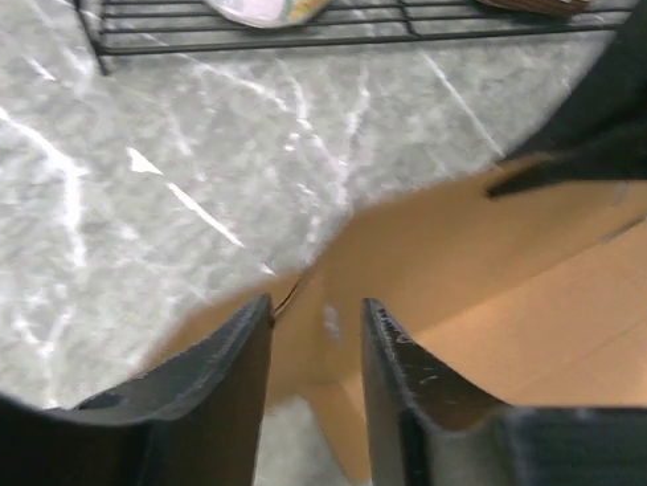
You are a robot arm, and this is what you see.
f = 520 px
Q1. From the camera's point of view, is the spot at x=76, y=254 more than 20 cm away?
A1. yep

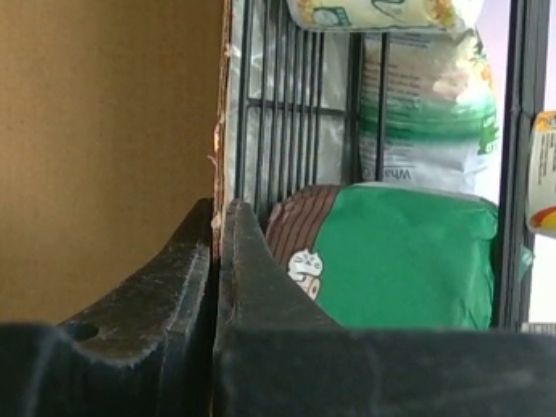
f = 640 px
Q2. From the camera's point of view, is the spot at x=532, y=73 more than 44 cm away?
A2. nope

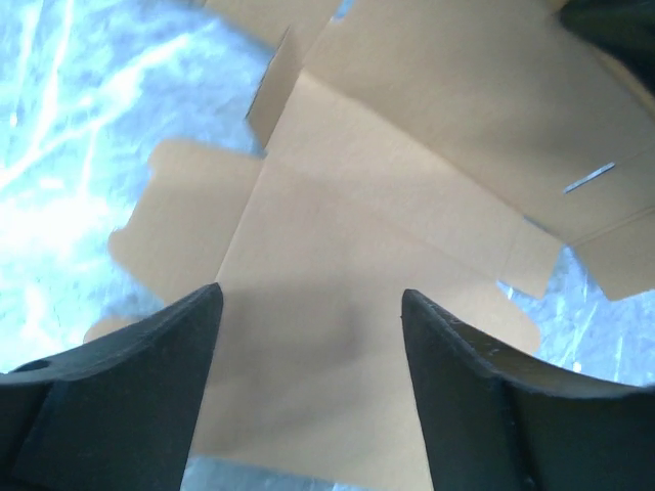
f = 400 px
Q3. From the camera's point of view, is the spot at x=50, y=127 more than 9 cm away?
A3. yep

